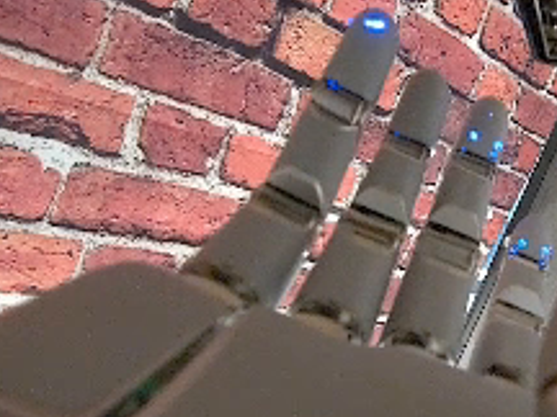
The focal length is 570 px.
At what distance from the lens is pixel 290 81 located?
66.8cm

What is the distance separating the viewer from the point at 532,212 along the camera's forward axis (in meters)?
1.904

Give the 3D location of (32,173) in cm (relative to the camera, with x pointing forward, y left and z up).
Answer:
(59.2, 19.8, 2.8)

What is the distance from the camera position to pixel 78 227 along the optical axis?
628 mm

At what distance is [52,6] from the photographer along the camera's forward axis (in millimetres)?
548

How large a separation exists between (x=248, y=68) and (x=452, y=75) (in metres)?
0.300

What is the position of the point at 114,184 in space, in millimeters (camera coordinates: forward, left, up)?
(627, 143, 21)

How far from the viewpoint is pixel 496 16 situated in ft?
2.550

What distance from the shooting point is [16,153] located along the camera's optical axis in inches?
22.87

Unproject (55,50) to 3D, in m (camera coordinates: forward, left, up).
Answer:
(0.562, 0.171, 0.121)

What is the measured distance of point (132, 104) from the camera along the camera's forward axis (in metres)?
0.604

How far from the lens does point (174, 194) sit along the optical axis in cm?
65.6

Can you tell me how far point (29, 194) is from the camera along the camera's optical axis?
59.8cm
